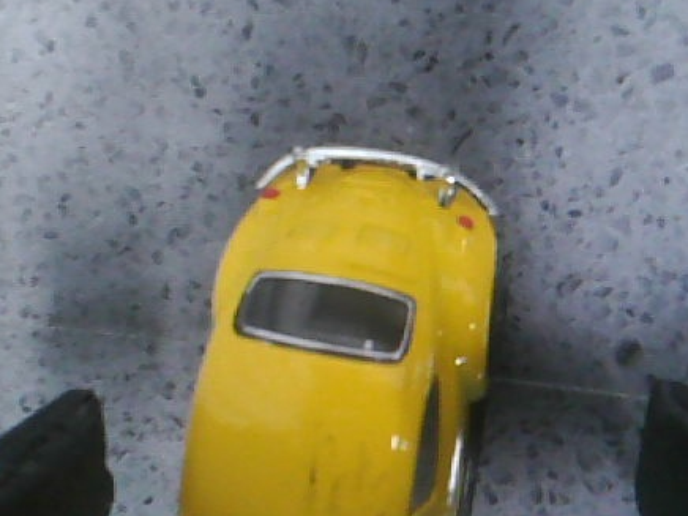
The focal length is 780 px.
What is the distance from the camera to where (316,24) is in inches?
5.37

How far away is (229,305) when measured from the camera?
109mm

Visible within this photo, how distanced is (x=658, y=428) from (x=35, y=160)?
123 mm

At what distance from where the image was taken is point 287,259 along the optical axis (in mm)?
109

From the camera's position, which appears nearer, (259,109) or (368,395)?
(368,395)

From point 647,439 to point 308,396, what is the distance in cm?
4.8

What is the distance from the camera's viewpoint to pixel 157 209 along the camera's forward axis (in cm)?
14.9

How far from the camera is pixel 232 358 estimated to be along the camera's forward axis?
0.343ft

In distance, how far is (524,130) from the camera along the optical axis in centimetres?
12.7

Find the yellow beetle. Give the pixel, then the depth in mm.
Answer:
[335, 448], 99 mm

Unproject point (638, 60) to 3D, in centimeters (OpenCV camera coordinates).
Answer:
(4.6, -3.1, 12.0)

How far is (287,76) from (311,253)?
4.4 centimetres

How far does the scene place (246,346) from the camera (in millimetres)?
104

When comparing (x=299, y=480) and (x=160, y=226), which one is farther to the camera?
(x=160, y=226)

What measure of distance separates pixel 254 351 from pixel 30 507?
3.2 cm

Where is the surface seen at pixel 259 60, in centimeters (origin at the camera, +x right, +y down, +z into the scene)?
(-1.5, -3.5, 14.0)

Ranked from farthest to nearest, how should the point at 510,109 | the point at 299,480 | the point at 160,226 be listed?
the point at 160,226
the point at 510,109
the point at 299,480

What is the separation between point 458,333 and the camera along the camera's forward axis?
11.0 centimetres
